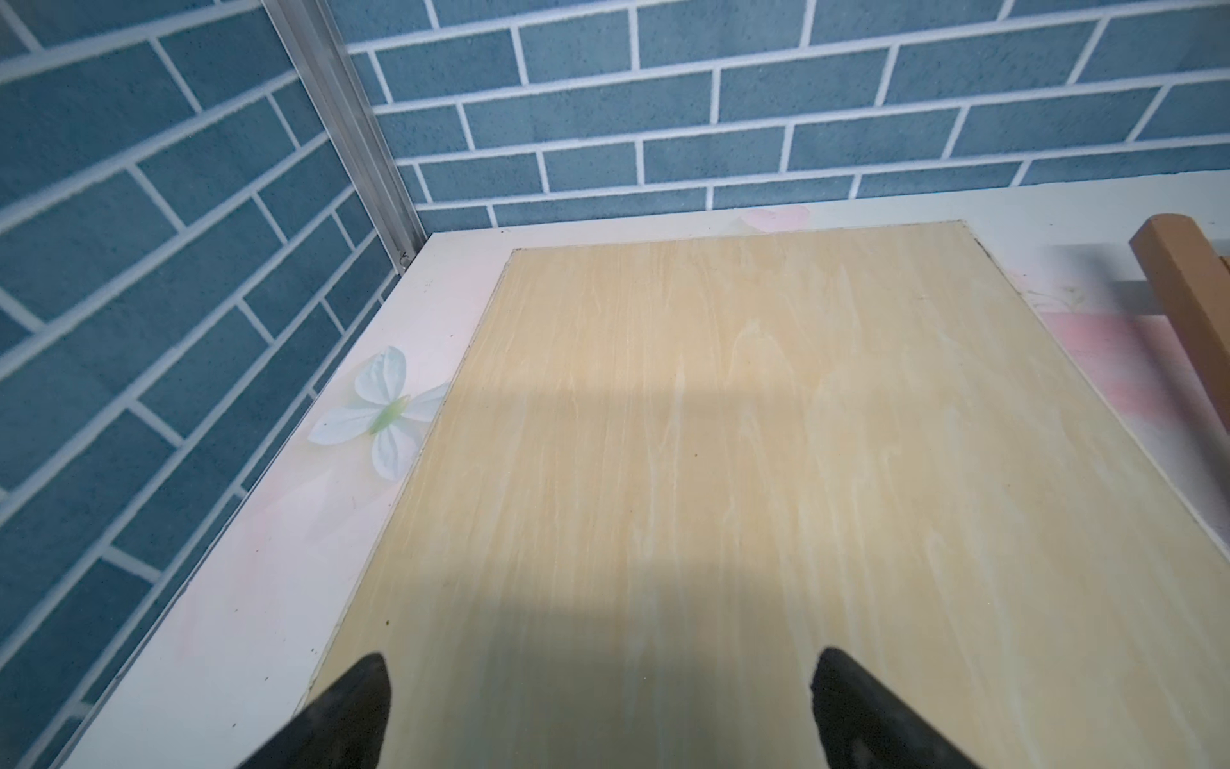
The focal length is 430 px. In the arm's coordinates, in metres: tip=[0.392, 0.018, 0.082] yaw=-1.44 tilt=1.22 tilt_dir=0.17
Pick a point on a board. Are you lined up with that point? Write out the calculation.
Board: at (766, 450)
Where the gripper would land if lowered straight down: (621, 714)
Error right in the picture ≈ 0.068 m
Error up in the picture ≈ 0.091 m
Picture right, in the arm's axes = (cos(yaw), sin(yaw)) = (cos(-1.44), sin(-1.44)) = (0.130, -0.991)
Picture up, in the arm's axes = (-sin(yaw), cos(yaw)) = (0.991, 0.130)
Move = error right × picture right + error up × picture up = 0.068 × (0.130, -0.991) + 0.091 × (0.991, 0.130) = (0.099, -0.056) m
Target = tip + move = (0.392, 0.018) + (0.099, -0.056) = (0.491, -0.038) m
Distance to move = √(0.099² + (-0.056)²) = 0.114 m
Lined up (within 0.02 m)? 0.114 ≥ 0.02, so no
